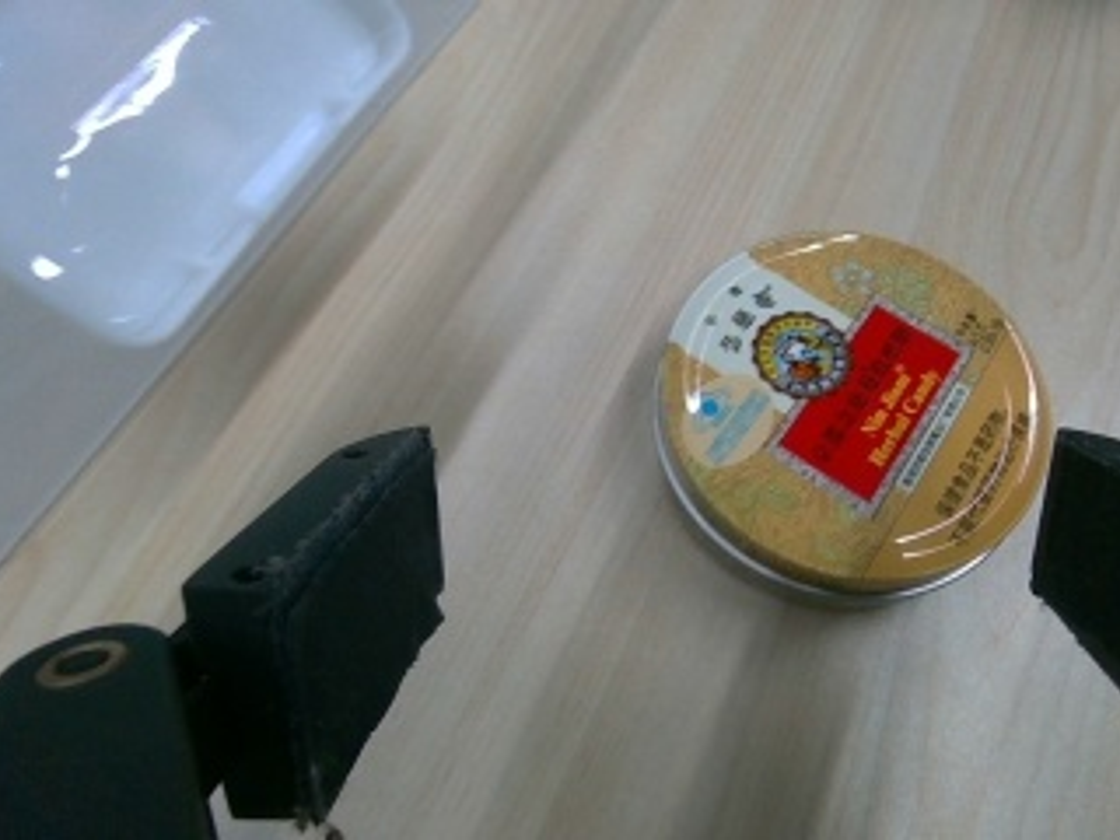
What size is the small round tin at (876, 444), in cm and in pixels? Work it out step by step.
Physical span ≈ 6.9 cm
Endpoints: (709, 277), (986, 554)
Span in pixels = √((986 − 709)² + (554 − 277)²) = 392 px
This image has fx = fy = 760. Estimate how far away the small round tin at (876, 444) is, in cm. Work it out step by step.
Depth = focal length × physical span / span in pixels = 760 × 6.9 / 392 = 13.4 cm
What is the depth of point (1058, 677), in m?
0.139
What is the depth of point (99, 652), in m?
0.062
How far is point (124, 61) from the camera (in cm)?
9.9
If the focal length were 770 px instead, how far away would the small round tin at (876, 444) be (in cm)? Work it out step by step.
Depth = focal length × physical span / span in pixels = 770 × 6.9 / 392 = 13.6 cm
